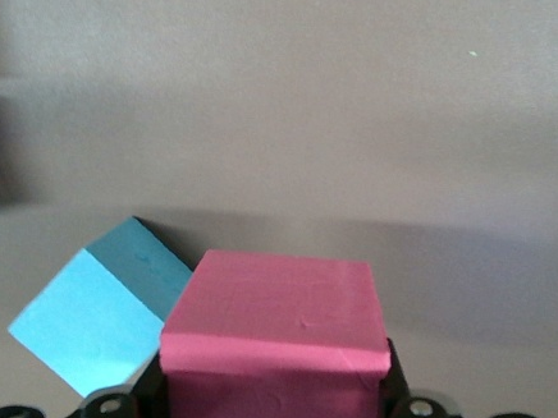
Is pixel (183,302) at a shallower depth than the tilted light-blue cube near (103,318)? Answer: Yes.
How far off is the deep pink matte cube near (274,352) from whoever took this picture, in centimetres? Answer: 13.3
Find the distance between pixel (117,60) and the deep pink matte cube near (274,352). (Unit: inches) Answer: 7.9
